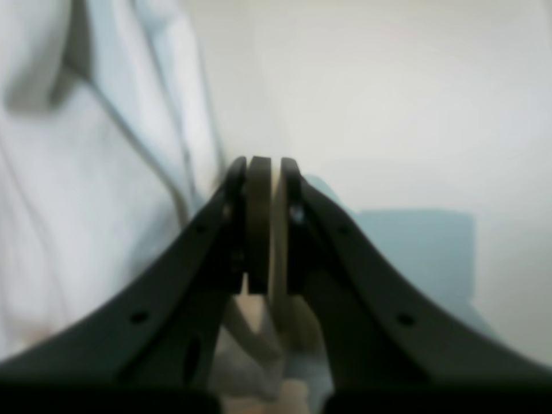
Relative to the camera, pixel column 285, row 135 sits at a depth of 5 inches.
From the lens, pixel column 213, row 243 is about 3 inches away.
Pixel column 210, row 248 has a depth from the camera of 3 inches.
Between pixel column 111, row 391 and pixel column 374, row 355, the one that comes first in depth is pixel column 111, row 391.
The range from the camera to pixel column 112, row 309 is 2 inches.
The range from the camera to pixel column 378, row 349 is 2 inches.
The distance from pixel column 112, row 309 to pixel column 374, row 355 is 2 inches.
